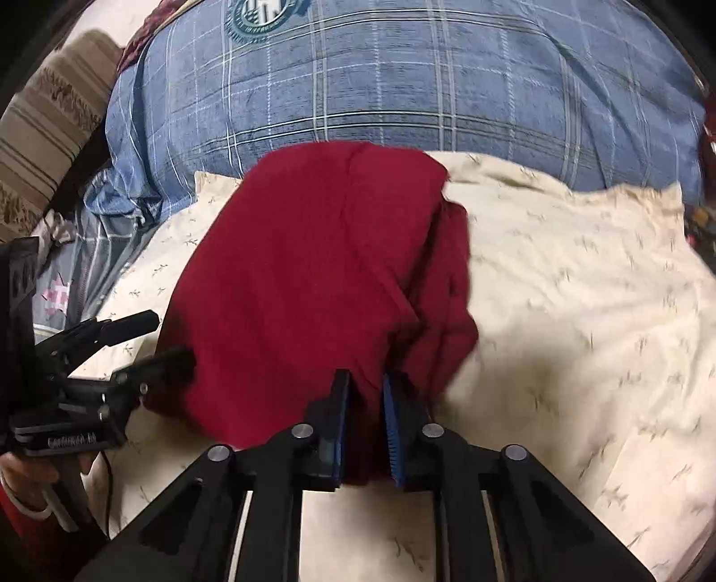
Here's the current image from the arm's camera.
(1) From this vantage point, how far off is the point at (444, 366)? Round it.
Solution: 5 in
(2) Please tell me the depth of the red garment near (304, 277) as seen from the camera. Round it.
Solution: 5 in
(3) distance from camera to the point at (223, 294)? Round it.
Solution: 6 in
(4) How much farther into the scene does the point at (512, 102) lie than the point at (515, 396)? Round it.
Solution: 4 in
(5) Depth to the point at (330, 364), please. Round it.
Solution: 5 in
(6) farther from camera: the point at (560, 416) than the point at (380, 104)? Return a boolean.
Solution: False
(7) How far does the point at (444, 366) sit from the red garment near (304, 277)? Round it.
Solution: 3 in
